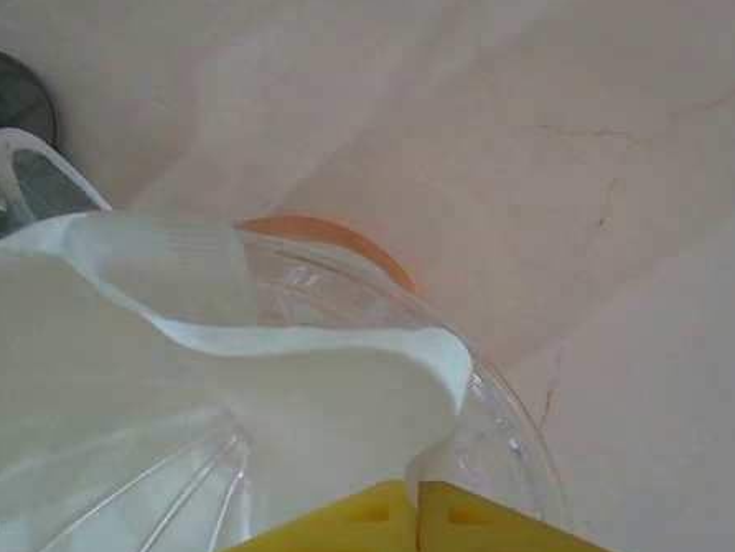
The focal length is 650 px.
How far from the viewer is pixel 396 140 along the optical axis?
0.801ft

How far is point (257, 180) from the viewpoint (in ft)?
0.798

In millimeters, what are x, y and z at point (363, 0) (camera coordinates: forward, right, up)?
(239, -1, 101)

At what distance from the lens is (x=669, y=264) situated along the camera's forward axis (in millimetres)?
254

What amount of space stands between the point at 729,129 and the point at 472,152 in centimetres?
10.5

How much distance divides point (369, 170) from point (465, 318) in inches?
2.68

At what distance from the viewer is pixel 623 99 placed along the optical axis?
0.246m

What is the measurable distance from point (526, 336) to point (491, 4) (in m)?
0.128

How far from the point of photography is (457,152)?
246 millimetres

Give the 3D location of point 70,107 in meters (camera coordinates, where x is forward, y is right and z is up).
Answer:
(0.238, -0.106, 0.060)

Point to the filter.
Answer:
(37, 383)

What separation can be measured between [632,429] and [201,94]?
8.41 inches

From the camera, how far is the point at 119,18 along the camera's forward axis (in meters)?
0.235

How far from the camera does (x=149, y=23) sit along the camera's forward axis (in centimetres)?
23.6

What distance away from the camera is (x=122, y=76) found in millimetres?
237
